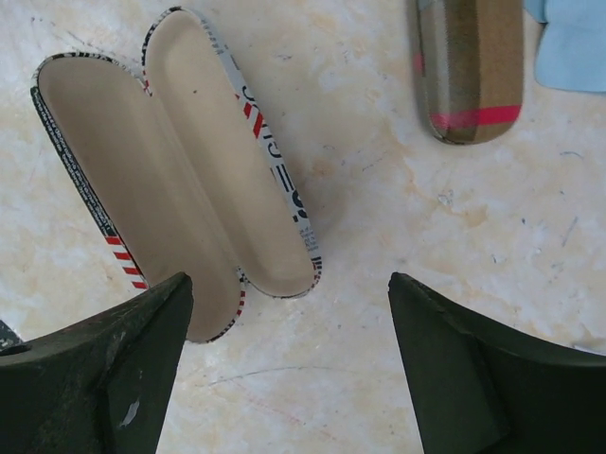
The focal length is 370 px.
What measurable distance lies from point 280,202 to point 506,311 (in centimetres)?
18.1

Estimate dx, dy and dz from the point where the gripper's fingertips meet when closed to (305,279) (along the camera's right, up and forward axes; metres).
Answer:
(0.005, -0.007, 0.055)

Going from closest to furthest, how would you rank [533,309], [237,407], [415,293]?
[415,293]
[237,407]
[533,309]

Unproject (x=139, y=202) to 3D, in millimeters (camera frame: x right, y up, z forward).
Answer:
(-89, 15, 202)

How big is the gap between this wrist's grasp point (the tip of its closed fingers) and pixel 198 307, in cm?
8.0

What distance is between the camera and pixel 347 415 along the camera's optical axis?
258mm

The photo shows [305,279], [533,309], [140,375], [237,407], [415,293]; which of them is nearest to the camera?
[140,375]

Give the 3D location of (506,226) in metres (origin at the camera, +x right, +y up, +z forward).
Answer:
(0.143, 0.003, 0.259)

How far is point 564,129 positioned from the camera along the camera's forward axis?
0.842 feet

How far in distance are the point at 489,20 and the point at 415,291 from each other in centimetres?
16.9

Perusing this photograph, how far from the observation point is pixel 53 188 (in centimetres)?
21.4

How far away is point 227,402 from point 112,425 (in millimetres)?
174

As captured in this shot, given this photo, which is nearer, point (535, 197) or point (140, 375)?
point (140, 375)

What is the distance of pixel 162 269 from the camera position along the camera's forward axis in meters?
0.191

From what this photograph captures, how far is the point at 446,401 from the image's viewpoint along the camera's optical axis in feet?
0.316

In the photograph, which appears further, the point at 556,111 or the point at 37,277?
the point at 556,111

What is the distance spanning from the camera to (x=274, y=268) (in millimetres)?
232

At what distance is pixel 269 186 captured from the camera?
9.12 inches

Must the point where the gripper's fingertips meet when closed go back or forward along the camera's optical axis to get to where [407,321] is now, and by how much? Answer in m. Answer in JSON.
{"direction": "back", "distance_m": 0.020}

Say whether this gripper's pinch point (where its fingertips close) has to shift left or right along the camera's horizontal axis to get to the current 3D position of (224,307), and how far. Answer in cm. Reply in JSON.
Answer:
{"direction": "left", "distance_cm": 4.2}

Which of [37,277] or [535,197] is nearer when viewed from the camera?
[37,277]

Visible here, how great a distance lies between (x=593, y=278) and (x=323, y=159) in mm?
223

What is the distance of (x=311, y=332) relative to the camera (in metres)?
0.247

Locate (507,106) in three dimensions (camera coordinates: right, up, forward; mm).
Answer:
(120, 72, 214)

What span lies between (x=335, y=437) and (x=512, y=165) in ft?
0.741

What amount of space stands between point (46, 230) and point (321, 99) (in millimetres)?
182

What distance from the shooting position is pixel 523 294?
267 mm
